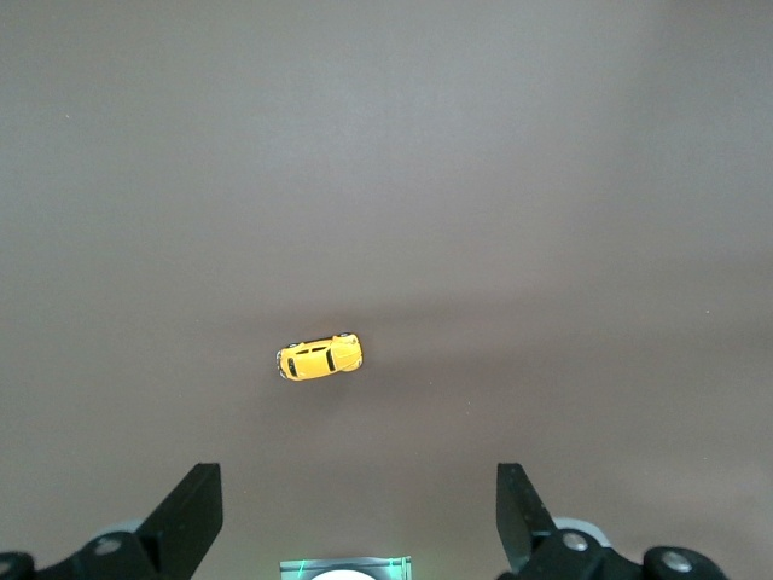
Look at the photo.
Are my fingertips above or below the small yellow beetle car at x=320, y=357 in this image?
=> below
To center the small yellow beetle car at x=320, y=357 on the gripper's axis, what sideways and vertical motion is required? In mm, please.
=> 79 to the left, 54 down
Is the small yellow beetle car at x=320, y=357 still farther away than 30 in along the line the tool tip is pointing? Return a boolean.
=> false
